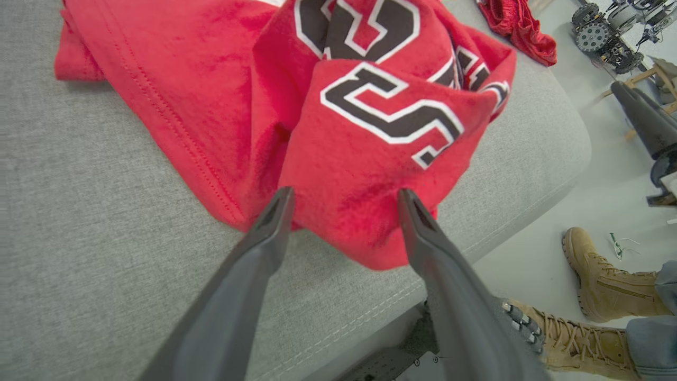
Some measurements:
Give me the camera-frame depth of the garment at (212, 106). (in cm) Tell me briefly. 14.5 cm, roughly.
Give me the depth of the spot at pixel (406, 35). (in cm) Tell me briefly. 10.9 cm, roughly.
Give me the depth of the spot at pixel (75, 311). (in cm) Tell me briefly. 11.0 cm, roughly.
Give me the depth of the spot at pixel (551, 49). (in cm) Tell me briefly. 40.1 cm, roughly.
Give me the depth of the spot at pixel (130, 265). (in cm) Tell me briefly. 12.3 cm, roughly.
